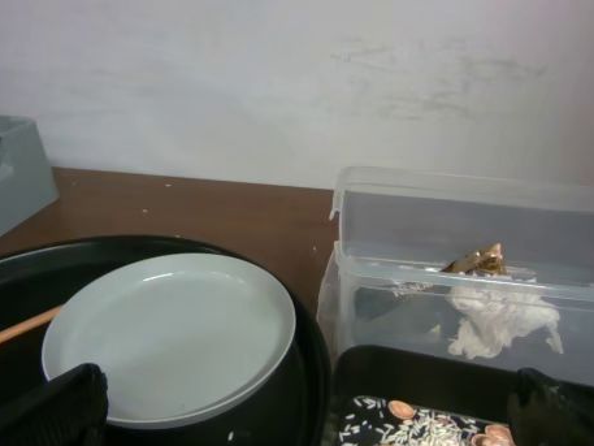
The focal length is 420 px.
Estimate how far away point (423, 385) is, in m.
0.285
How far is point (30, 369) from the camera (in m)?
0.305
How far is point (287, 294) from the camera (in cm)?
35.0
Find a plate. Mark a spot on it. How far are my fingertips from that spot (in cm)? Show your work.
Where the fingertips would meet: at (304, 387), depth ~ 9.5 cm
Plate: at (181, 323), depth ~ 34.8 cm
Forward = object depth - fingertip depth = 34.8 - 9.5 = 25.3 cm
Right of the fingertips ~ -10.2 cm
Down from the fingertips ~ 4.0 cm
Straight-line distance = sqrt(forward**2 + right**2 + down**2) = sqrt(25.3**2 + (-10.2)**2 + 4.0**2) = 27.6 cm
